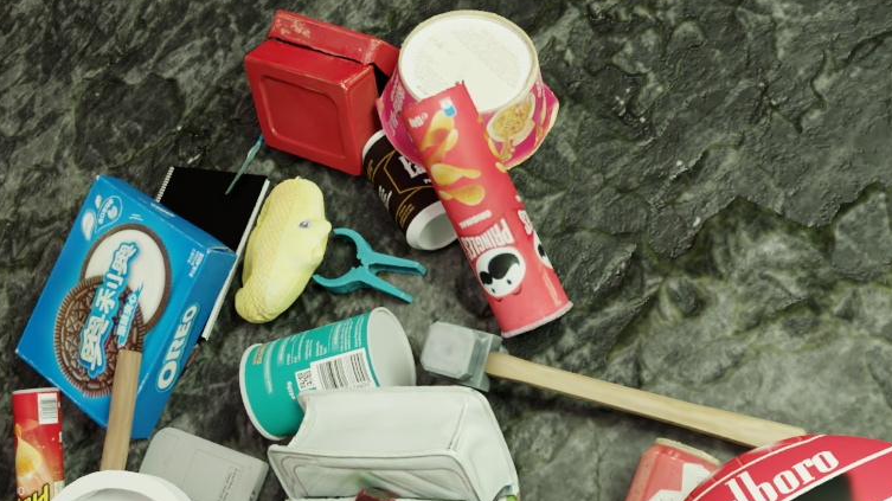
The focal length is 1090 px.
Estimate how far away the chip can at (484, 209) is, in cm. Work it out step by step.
Edges: (429, 97), (543, 325)
Real size across the line of sight ≈ 23.7 cm
Size in pixels = √((543 − 429)² + (325 − 97)²) = 255 px
Depth = focal length × real size ÷ size in pixels = 1090 × 23.7 ÷ 255 = 101.3 cm
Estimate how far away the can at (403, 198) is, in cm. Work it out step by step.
Edges: (371, 135), (442, 248)
Real size across the line of sight ≈ 13.8 cm
Size in pixels = √((442 − 371)² + (248 − 135)²) = 133 px
Depth = focal length × real size ÷ size in pixels = 1090 × 13.8 ÷ 133 = 113.1 cm
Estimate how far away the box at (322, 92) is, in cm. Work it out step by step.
Edges: (244, 65), (376, 110)
Real size across the line of sight ≈ 15.4 cm
Size in pixels = √((376 − 244)² + (110 − 65)²) = 139 px
Depth = focal length × real size ÷ size in pixels = 1090 × 15.4 ÷ 139 = 120.8 cm
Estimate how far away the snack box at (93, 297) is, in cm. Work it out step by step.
Edges: (171, 211), (80, 409)
Real size across the line of sight ≈ 24.4 cm
Size in pixels = √((171 − 80)² + (409 − 211)²) = 218 px
Depth = focal length × real size ÷ size in pixels = 1090 × 24.4 ÷ 218 = 122.0 cm
